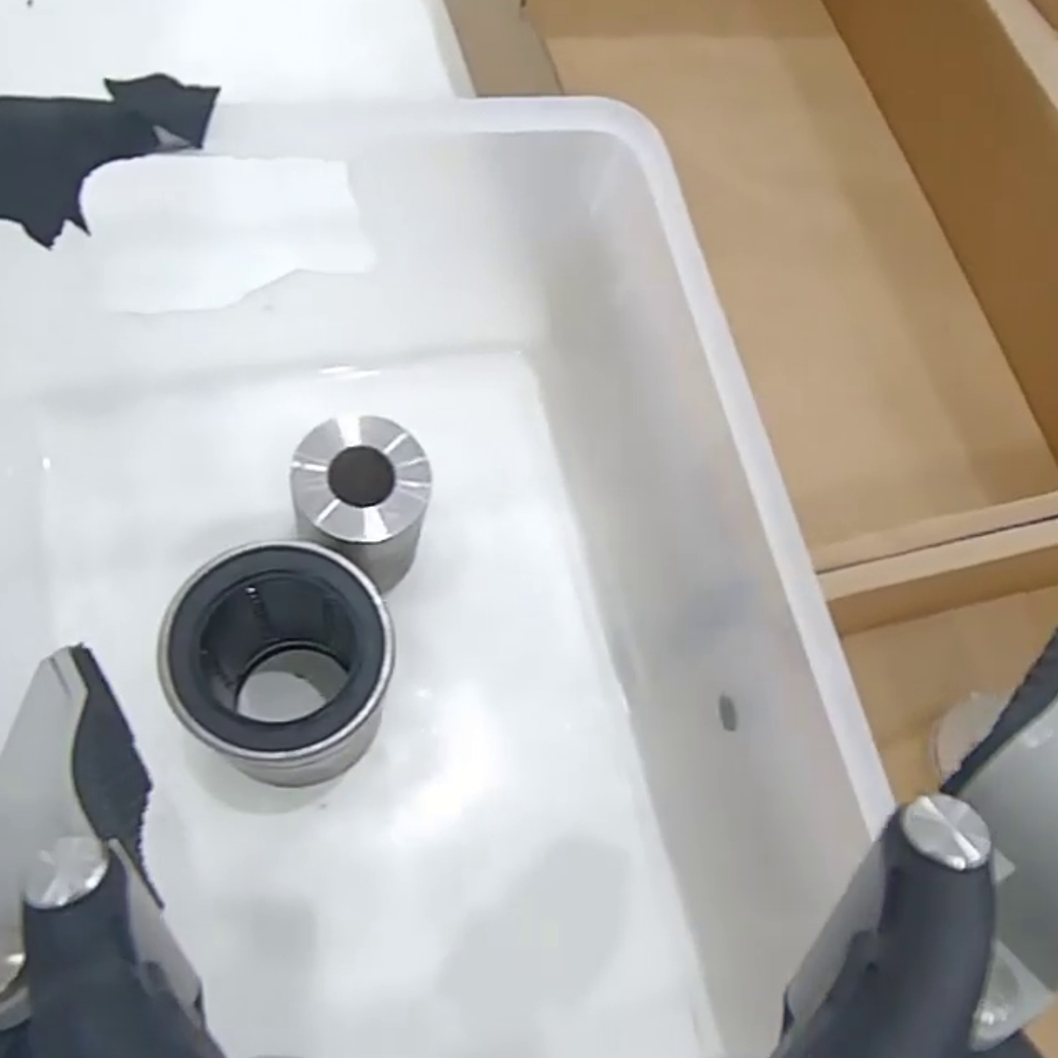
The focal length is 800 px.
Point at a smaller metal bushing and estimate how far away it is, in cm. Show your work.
Location: (357, 479)
Edges: (298, 445), (421, 528)
Span in the image = sqrt((421 - 298)^2 + (528 - 445)^2) = 148 px
Real span ≈ 4.0 cm
Depth = focal length * real span / span in the image = 800 * 4.0 / 148 = 21.6 cm
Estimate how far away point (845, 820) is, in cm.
17.1
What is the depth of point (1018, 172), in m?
0.320
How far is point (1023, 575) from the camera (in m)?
0.271
